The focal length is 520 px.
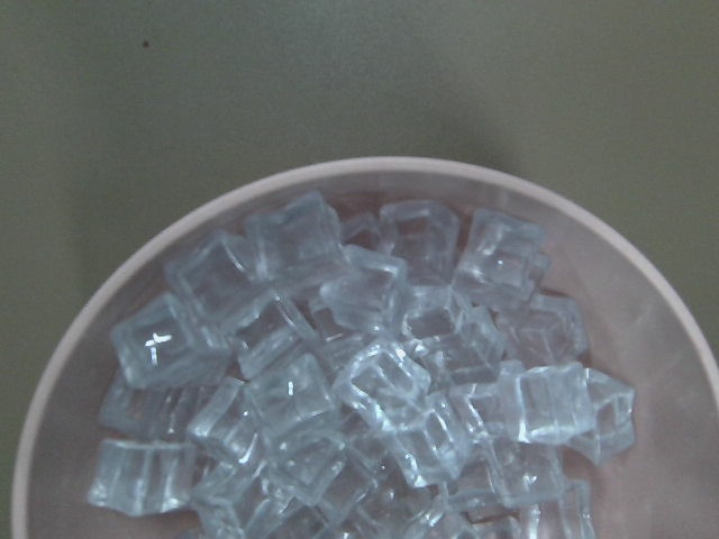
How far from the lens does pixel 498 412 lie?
0.589 ft

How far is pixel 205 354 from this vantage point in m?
0.16

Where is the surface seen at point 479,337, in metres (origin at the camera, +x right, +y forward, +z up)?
(0.040, 0.174, -0.023)

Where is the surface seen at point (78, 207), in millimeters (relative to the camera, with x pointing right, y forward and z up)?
(-120, 220, 26)

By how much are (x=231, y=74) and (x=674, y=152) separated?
19.8cm

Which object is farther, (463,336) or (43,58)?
(43,58)

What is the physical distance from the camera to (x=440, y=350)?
0.601 ft

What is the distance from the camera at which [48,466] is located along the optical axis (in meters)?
0.14

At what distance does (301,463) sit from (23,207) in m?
0.16

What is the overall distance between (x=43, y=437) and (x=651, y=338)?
176 millimetres

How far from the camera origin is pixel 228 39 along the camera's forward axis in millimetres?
216

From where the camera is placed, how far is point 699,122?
0.23 meters

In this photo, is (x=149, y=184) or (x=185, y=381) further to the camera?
(x=149, y=184)

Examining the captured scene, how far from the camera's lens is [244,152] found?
0.22 meters

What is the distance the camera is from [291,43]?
21.8 centimetres

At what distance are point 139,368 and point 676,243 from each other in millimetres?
231

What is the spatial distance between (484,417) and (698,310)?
0.14m

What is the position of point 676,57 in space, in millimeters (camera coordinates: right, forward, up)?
(140, 229, 93)

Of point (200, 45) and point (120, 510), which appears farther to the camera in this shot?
point (200, 45)

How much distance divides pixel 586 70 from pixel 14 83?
0.24 meters

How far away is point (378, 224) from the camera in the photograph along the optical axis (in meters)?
0.16
